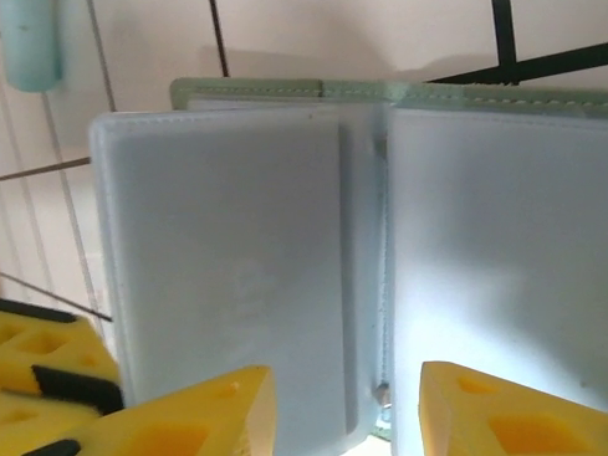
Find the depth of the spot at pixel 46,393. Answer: 11.2 cm or so.
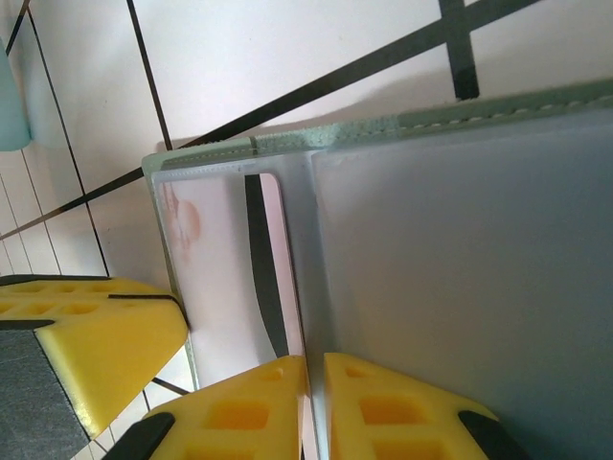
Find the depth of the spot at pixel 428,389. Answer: 7.0 cm or so.
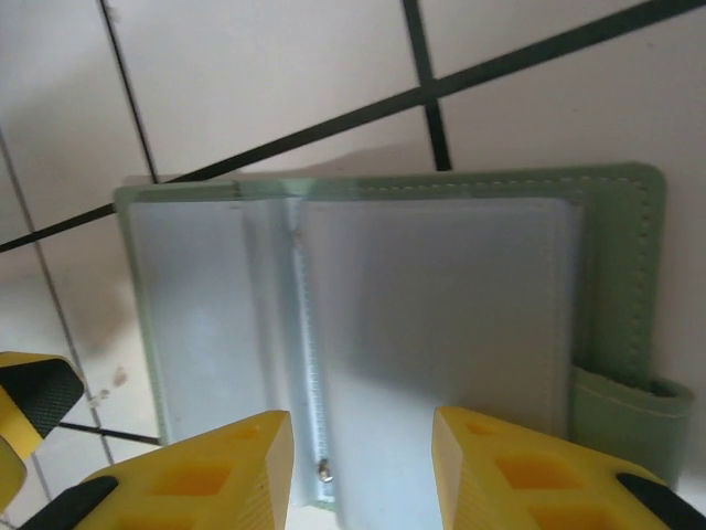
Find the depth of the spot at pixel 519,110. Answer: 8.5 cm or so.
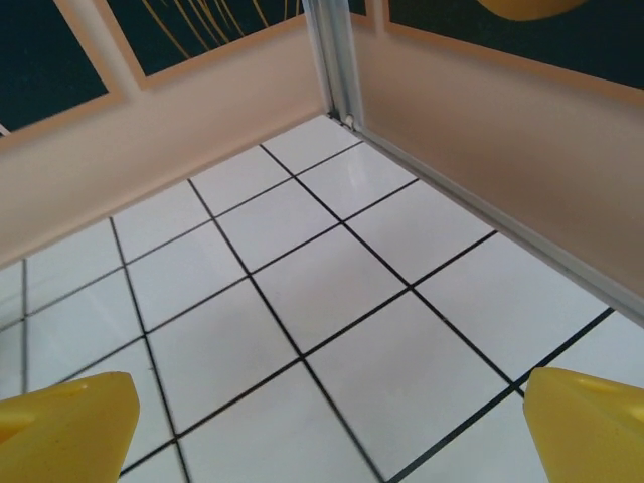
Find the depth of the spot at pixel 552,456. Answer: 8.3 cm or so.
